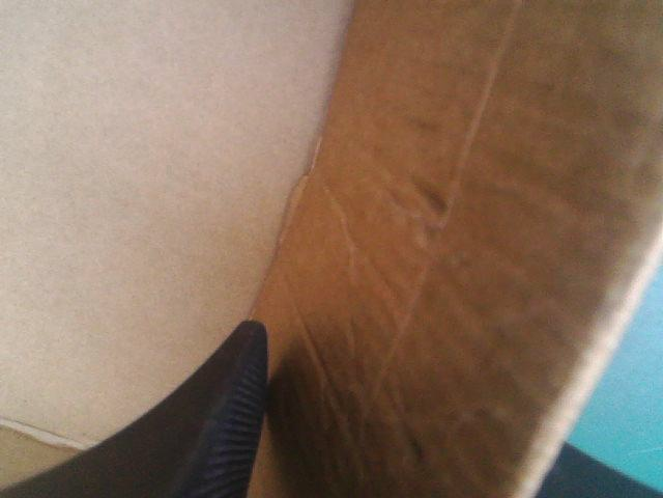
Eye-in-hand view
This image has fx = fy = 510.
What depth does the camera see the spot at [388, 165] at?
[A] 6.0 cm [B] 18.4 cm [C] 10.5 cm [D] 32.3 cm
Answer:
C
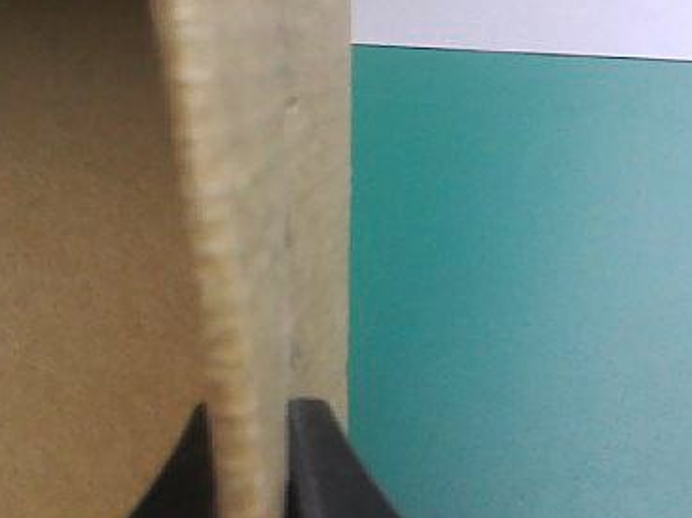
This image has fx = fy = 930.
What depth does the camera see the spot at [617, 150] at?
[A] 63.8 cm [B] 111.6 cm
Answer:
A
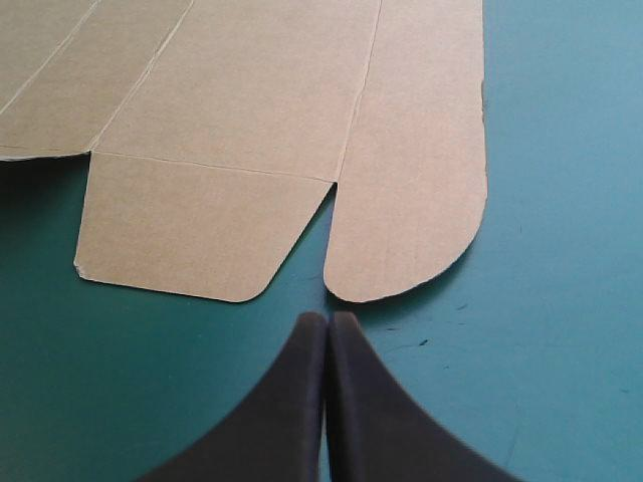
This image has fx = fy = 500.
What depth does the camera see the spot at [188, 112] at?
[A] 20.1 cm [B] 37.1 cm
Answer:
B
